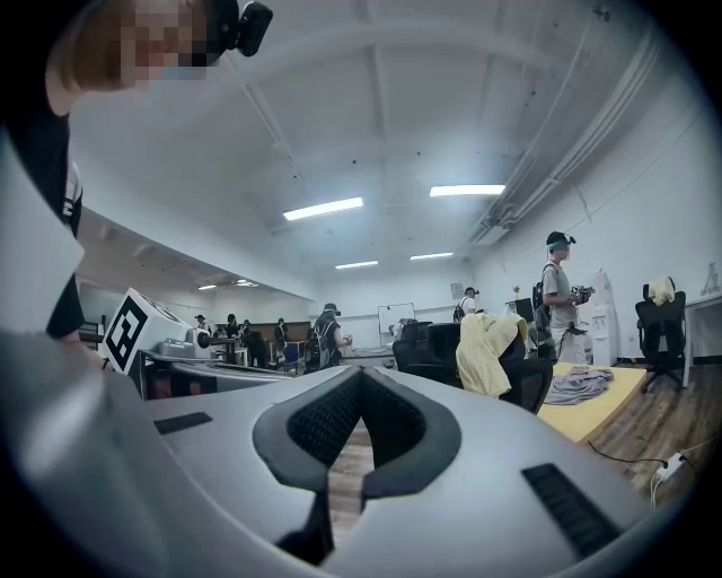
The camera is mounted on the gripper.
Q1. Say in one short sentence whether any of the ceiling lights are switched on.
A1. Yes, the ceiling lights are switched on.

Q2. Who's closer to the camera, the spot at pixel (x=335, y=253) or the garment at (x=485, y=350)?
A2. The garment at (x=485, y=350).

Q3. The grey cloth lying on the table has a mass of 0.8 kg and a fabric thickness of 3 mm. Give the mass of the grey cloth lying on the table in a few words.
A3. 0.8 kg

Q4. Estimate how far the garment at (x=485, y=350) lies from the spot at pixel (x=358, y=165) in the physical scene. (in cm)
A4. 324 centimeters.

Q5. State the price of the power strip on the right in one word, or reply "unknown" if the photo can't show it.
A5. Unknown

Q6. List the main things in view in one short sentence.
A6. There are several people, black office chairs, yellow and grey cloths, a yellow-topped table, a white power strip, ceiling lights and grey gripper jaws.

